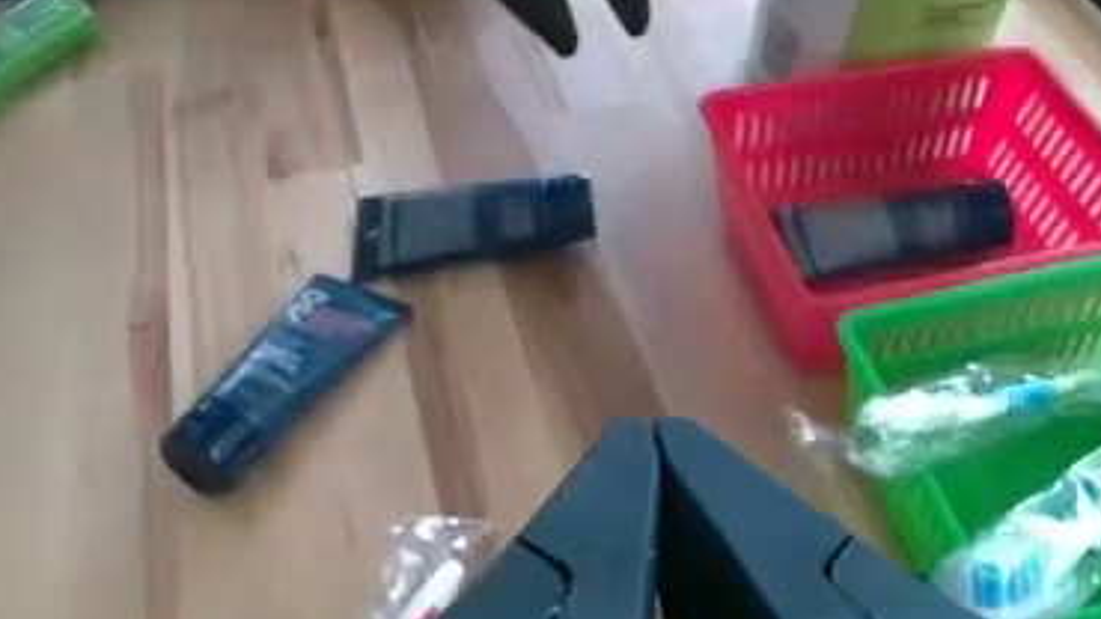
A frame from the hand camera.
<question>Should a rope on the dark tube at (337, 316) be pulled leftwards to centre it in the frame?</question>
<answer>No</answer>
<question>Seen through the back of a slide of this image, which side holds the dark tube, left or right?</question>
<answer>Right</answer>
